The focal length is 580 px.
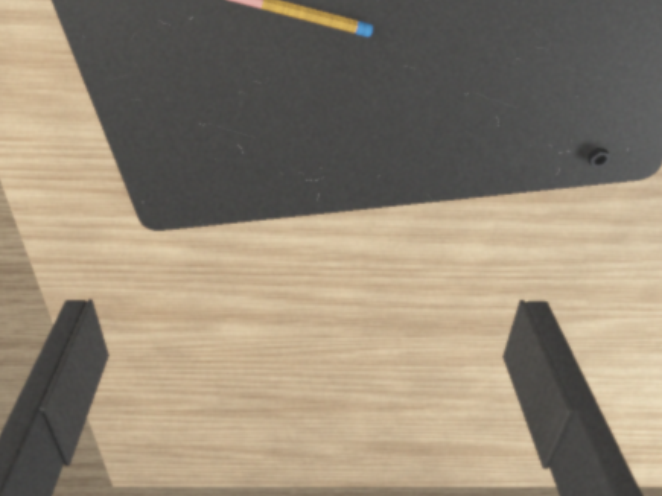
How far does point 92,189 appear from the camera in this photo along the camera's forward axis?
16.88 inches

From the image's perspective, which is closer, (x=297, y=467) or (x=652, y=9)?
(x=652, y=9)

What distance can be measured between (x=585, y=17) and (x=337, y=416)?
477 millimetres

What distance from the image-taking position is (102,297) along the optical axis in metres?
0.510

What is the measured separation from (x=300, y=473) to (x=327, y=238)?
417mm

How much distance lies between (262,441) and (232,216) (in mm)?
357

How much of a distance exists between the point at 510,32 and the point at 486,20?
0.019m

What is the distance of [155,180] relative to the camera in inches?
16.81

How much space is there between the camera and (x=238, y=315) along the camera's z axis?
0.539m

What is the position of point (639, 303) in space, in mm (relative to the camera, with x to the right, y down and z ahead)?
(289, 52, 562)

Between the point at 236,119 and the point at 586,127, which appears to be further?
the point at 586,127

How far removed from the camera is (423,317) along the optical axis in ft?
1.827

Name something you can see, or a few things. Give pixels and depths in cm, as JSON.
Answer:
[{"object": "pencil", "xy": [294, 11], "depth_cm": 34.2}, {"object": "nut", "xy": [597, 154], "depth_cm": 43.2}]

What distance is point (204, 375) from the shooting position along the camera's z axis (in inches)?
23.61

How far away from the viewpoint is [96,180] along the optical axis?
423 millimetres

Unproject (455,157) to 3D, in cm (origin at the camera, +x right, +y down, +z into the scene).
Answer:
(9.2, -6.7, 43.2)

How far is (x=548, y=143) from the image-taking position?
0.430 metres
